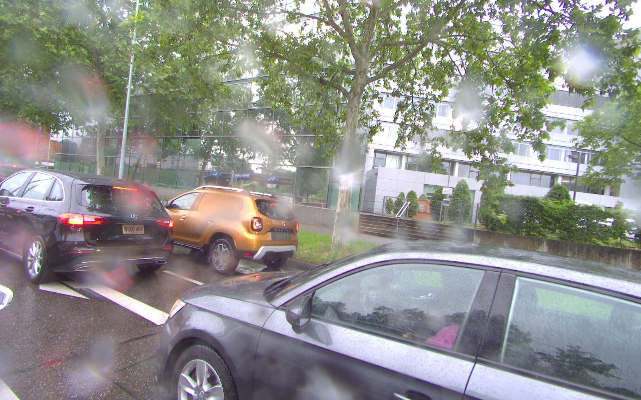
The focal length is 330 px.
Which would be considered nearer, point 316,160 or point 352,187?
point 352,187

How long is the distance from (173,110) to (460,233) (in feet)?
53.1

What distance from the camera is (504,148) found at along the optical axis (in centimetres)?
866

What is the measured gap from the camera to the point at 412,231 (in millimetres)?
18201

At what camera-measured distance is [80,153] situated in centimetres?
3818

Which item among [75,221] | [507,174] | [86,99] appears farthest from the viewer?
[86,99]

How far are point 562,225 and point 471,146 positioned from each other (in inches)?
377

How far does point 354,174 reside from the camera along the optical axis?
986cm

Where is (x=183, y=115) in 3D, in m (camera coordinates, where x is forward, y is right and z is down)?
(17.76, -7.48, -4.87)

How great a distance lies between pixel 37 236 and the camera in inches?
186

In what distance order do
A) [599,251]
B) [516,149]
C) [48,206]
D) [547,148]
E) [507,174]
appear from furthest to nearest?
[599,251] > [516,149] > [507,174] > [547,148] > [48,206]

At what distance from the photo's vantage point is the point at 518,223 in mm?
15365

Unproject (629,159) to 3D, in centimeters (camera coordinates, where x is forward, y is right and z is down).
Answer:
(2296, 2145, -332)

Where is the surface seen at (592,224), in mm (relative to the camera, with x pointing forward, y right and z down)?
(13986, 11467, 621)

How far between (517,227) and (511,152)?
8775 mm

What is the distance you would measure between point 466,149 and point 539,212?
9.11 m

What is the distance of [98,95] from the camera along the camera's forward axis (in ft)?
51.9

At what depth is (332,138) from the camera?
1203 centimetres

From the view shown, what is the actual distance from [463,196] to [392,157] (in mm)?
26181

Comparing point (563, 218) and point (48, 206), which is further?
point (563, 218)

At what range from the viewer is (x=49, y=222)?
4.44 m

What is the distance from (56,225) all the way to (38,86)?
20.3m

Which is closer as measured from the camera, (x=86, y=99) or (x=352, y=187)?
(x=352, y=187)
